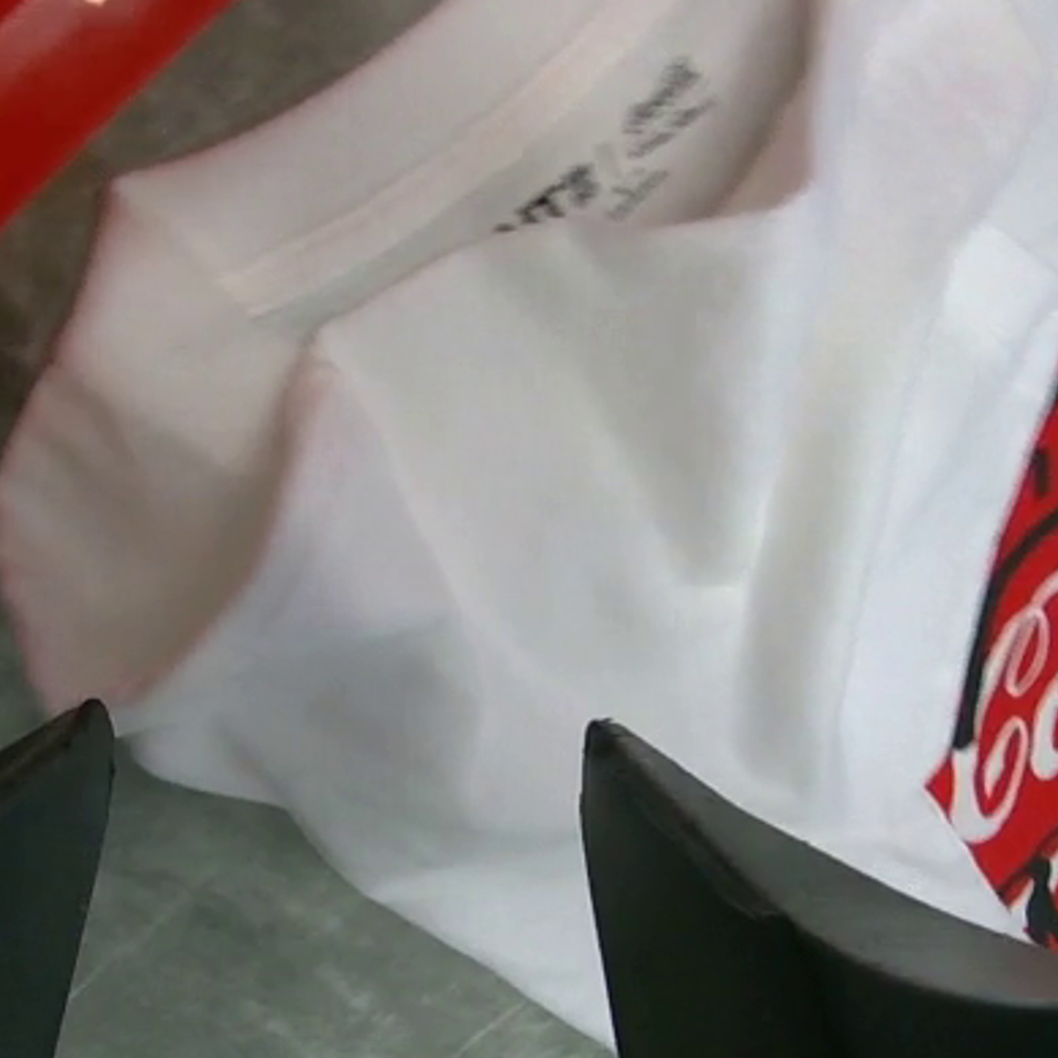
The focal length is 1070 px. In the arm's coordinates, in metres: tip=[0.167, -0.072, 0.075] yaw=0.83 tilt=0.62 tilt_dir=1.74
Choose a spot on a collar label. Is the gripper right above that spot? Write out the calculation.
Collar label: pixel (610, 159)
Spot straight below the gripper: (244, 608)
Gap right in the image: about 0.083 m
Gap up in the image: about 0.075 m
Image right, in the arm's axes = (cos(yaw), sin(yaw)) = (cos(0.83), sin(0.83)) = (0.675, 0.738)
Image up, in the arm's axes = (-sin(yaw), cos(yaw)) = (-0.738, 0.675)
Move = gap right * image right + gap up * image up = 0.083 * (0.675, 0.738) + 0.075 * (-0.738, 0.675) = (0.001, 0.112) m
Goal = tip + move = (0.167, -0.072) + (0.001, 0.112) = (0.168, 0.040) m
Distance to move = sqrt(0.001^2 + 0.112^2) = 0.112 m
Lined up (within 0.02 m)? 0.112 >= 0.02, so no
